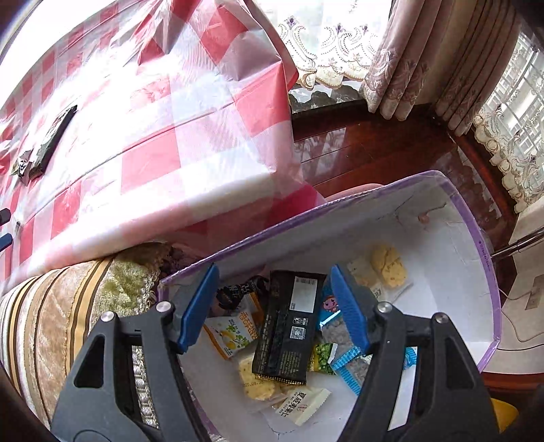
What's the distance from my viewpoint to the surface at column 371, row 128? 1.031m.
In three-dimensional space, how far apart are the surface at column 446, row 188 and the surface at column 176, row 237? 0.293m.
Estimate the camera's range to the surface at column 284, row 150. 0.161m.
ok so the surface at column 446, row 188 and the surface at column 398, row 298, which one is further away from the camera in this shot The surface at column 398, row 298.
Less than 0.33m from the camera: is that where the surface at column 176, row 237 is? Yes.
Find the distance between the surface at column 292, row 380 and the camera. 0.177m.
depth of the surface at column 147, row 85 0.208m.
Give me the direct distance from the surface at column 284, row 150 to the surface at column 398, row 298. 0.250m.
